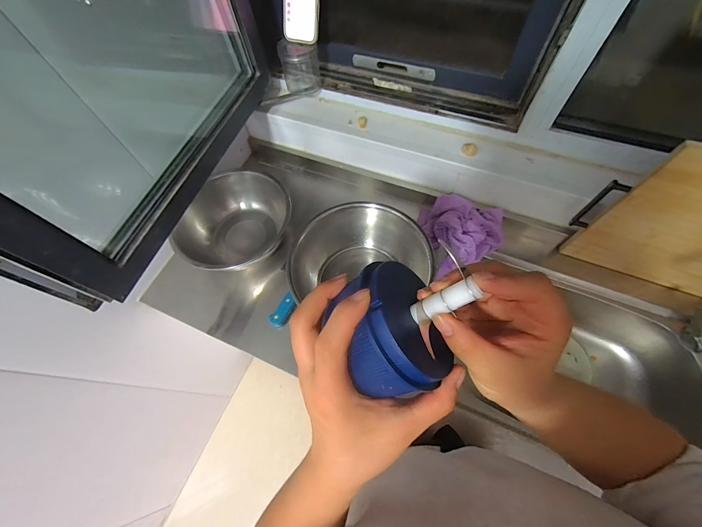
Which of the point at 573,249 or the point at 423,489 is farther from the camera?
the point at 573,249

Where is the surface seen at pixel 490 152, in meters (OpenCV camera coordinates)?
(0.290, -0.231, 0.614)

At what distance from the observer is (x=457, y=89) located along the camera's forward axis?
25.14 inches

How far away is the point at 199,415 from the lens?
135.4 centimetres

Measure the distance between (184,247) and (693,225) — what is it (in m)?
0.94

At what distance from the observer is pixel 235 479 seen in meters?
1.14

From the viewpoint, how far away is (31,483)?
2.907 ft

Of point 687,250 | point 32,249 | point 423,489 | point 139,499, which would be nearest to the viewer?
point 423,489

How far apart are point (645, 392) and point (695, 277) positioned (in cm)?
28.2

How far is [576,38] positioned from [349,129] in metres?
0.42

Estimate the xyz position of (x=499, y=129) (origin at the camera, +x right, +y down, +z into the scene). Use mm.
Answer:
(312, -282, 621)

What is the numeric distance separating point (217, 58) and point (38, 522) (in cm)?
149.0

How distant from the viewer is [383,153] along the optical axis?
0.69 metres

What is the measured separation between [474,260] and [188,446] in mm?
1490

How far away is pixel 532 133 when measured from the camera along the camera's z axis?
0.59 m

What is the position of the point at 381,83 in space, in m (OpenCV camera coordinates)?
(0.071, -0.420, 0.687)

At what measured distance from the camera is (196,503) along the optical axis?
111.8cm

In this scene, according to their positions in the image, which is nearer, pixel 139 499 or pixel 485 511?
pixel 485 511

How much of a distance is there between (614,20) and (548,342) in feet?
1.70

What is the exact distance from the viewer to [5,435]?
787 millimetres

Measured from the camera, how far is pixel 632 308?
0.62 meters

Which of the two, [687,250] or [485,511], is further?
[687,250]

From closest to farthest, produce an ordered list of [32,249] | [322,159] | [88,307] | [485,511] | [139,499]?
[485,511], [32,249], [88,307], [322,159], [139,499]
